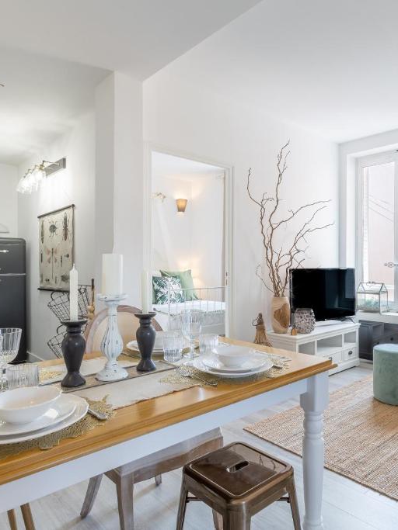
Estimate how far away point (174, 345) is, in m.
1.421
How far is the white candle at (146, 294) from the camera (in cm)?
135.2
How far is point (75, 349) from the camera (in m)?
1.194
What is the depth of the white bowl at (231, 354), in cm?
132.5
